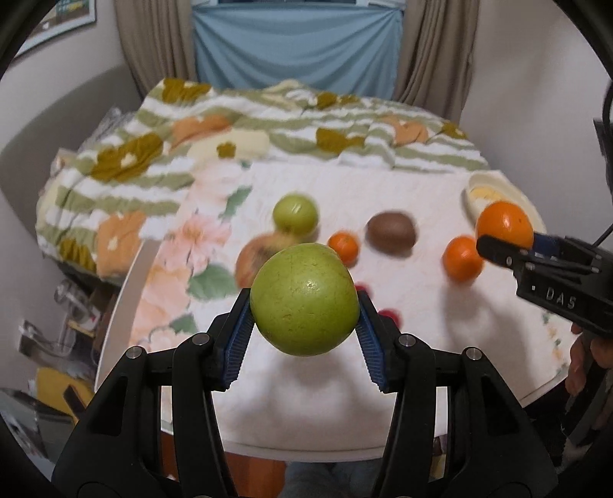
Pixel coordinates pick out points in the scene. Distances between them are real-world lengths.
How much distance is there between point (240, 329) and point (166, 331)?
18.6 centimetres

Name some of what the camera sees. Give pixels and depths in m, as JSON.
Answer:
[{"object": "green apple", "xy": [304, 299], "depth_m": 0.084}, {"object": "table", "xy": [281, 408], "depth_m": 0.166}]

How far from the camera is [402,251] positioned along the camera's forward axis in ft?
0.913

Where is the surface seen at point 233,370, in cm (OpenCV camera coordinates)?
(-2.5, 4.7, 7.0)

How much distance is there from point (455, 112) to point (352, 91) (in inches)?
27.44

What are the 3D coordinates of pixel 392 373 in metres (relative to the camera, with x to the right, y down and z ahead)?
(0.027, 0.042, 0.059)

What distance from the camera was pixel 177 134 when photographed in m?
0.755

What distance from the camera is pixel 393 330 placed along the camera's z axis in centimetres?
7.8

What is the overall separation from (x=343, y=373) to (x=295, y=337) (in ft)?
0.473

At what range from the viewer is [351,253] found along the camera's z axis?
0.249 m

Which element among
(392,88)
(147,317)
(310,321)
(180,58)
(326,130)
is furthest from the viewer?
(392,88)

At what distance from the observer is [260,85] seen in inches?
51.82

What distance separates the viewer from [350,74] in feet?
4.122

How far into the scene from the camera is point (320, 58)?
1.182 m

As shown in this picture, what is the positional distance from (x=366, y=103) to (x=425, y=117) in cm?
32.0

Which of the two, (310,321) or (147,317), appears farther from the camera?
(147,317)

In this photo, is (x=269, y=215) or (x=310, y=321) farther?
(x=269, y=215)

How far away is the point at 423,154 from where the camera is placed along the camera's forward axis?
2.609ft
